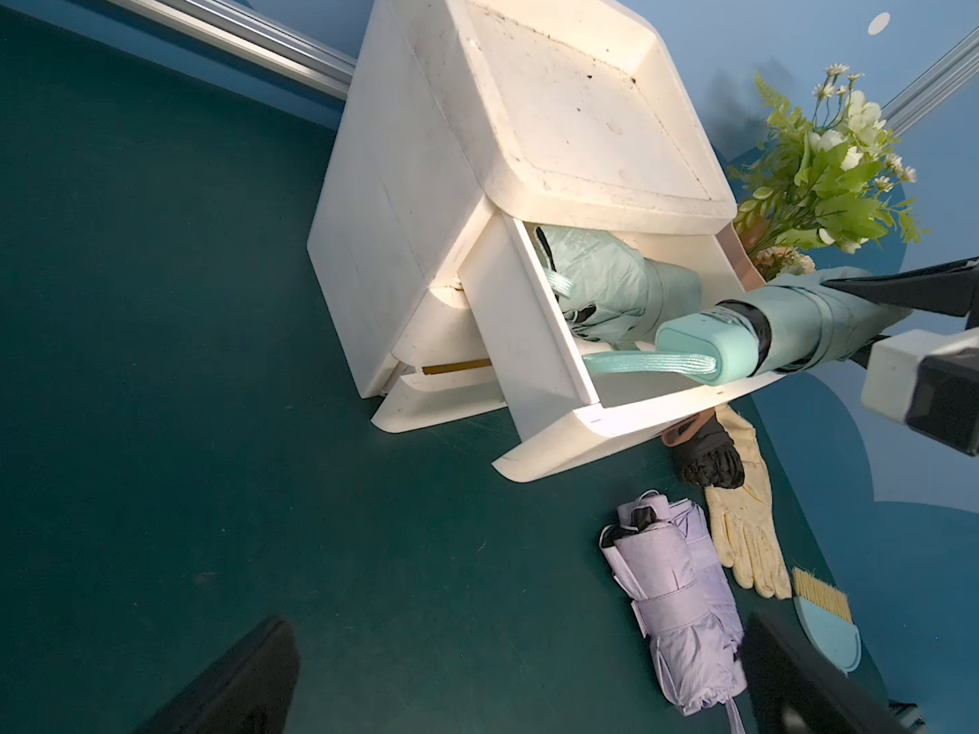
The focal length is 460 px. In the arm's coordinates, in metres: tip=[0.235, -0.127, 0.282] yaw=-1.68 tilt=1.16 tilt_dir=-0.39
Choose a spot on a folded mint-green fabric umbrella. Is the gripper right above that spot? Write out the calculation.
Folded mint-green fabric umbrella: pixel (803, 324)
Going straight down, the gripper lands at: (292, 667)
Error right in the picture ≈ 0.168 m
Error up in the picture ≈ 0.132 m
Picture right, in the arm's axes = (cos(yaw), sin(yaw)) = (cos(-1.68), sin(-1.68)) = (-0.109, -0.994)
Picture up, in the arm's axes = (-sin(yaw), cos(yaw)) = (0.994, -0.109)
Move = error right · picture right + error up · picture up = 0.168 · (-0.109, -0.994) + 0.132 · (0.994, -0.109) = (0.113, -0.181) m
New position = tip + move = (0.235, -0.127) + (0.113, -0.181) = (0.348, -0.308) m
Length of the move = √(0.113² + (-0.181)²) = 0.213 m
Lined up (within 0.02 m)? 0.213 ≥ 0.02, so no
